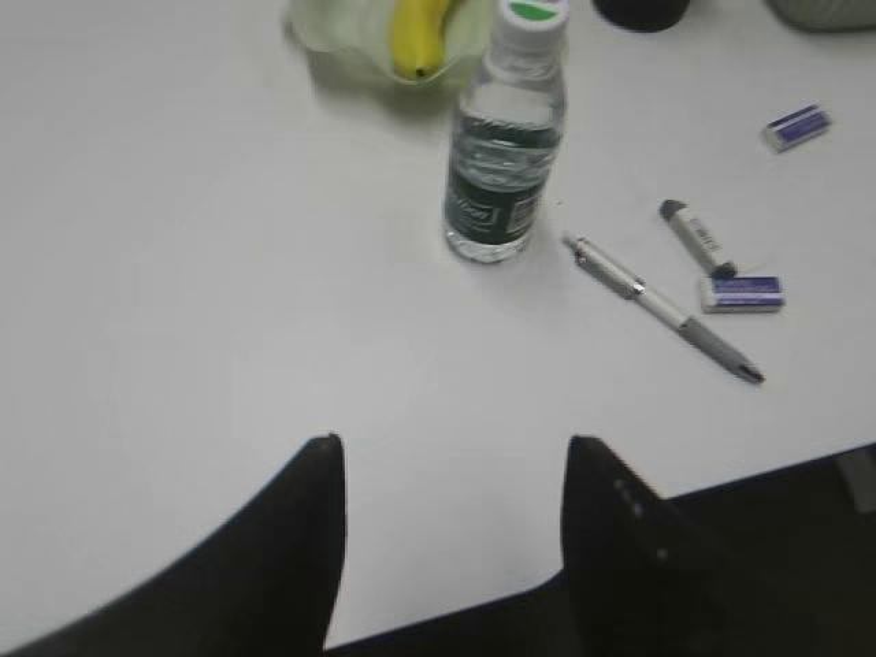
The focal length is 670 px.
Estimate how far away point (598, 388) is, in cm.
38.7
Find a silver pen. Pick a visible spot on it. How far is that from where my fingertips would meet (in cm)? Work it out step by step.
Where the fingertips would meet: at (453, 500), depth ≈ 12.0 cm
Silver pen: at (591, 259), depth ≈ 41.8 cm
Ahead = object depth − fingertip depth = 41.8 − 12.0 = 29.8 cm
Right of the fingertips ≈ 9.2 cm
Down from the fingertips ≈ -6.2 cm
Straight-line distance = √(ahead² + right² + down²) = √(29.8² + 9.2² + (-6.2)²) = 31.8 cm
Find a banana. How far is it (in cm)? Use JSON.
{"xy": [415, 33], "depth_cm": 43.8}
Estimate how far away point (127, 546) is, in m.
0.344
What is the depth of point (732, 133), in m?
0.471
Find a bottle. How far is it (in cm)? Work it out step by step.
Pixel: (509, 117)
Opposite edges: (453, 123), (560, 135)
Size in the image = √((560 − 453)² + (135 − 123)²) = 108 px
Actual size ≈ 5.5 cm
Depth = focal length × actual size ÷ size in the image = 670 × 5.5 ÷ 108 = 34.1 cm
